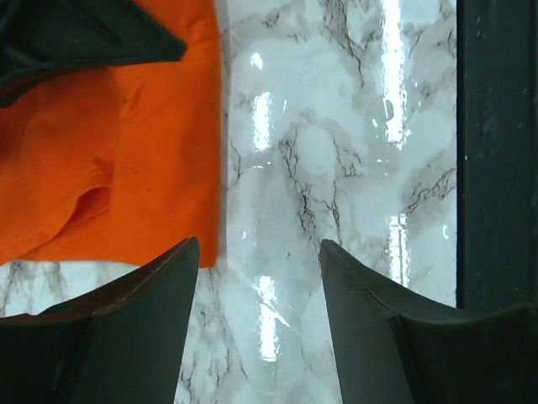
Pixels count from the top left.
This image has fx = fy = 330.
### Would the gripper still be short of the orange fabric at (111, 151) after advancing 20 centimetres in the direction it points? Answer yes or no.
no

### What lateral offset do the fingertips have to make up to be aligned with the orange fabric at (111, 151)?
left: 10.8 centimetres

